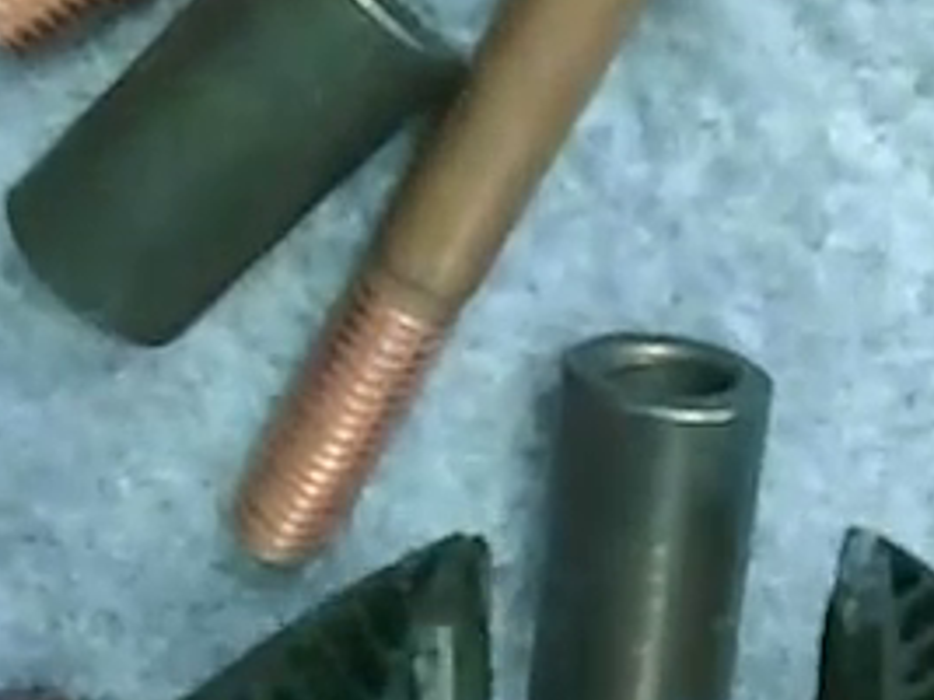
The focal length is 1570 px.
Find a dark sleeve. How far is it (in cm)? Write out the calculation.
Position in the image: (641, 547)
Edge pixels: (542, 538), (747, 566)
Span in pixels = sqrt((747 - 542)^2 + (566 - 538)^2) = 207 px
Physical span ≈ 1.7 cm
Depth = focal length * physical span / span in pixels = 1570 * 1.7 / 207 = 12.9 cm
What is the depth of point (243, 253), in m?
0.124
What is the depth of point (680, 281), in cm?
13.6
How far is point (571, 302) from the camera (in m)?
0.137
